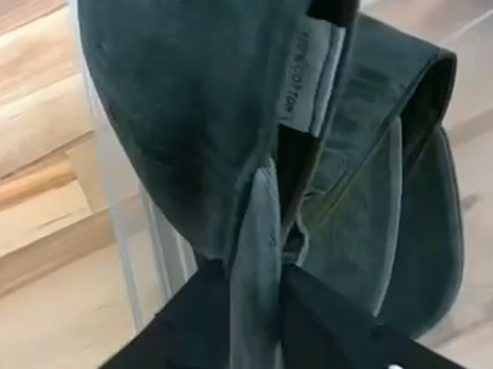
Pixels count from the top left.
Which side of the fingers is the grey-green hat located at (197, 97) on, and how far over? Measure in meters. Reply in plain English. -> The horizontal offset in the image from the tool tip to the grey-green hat located at (197, 97) is 0.014 m to the left.
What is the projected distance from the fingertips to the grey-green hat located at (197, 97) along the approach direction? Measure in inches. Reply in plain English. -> The grey-green hat located at (197, 97) lies ahead of the gripper tips, along the gripper axis, by 0.5 in.
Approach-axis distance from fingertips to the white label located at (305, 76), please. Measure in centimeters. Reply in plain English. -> The along-axis distance from the fingertips to the white label located at (305, 76) works out to 0.8 cm.
